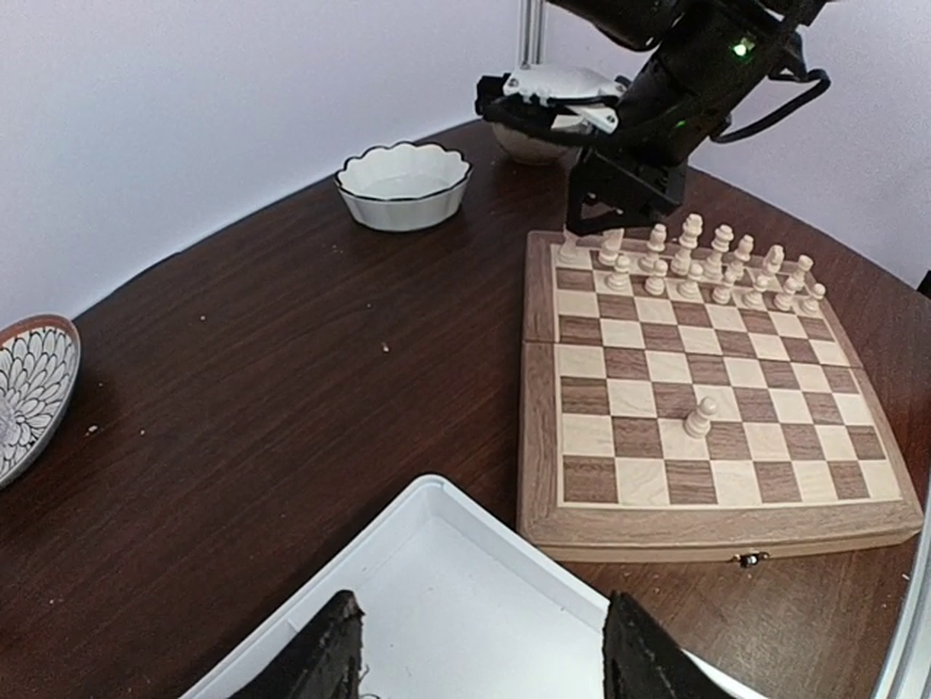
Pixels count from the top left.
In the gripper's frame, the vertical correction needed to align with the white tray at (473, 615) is 12.7 cm down.
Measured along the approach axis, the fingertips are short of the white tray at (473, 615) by 9.4 cm.
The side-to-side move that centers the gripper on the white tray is 0.5 cm to the left.
